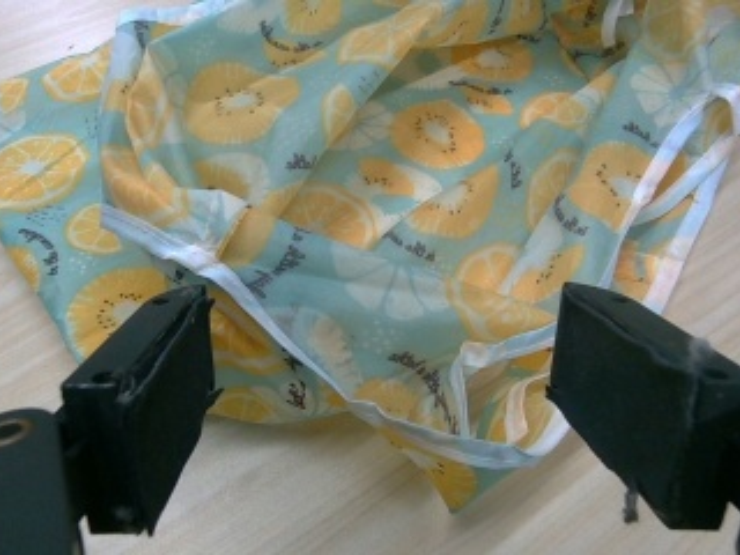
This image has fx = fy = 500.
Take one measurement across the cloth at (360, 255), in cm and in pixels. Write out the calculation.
True size ~ 28.0 cm
Edges: (10, 255), (685, 255)
Size in pixels = 685 - 10 = 675 px
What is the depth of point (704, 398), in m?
0.062
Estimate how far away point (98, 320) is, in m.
0.196
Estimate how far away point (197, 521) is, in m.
0.164
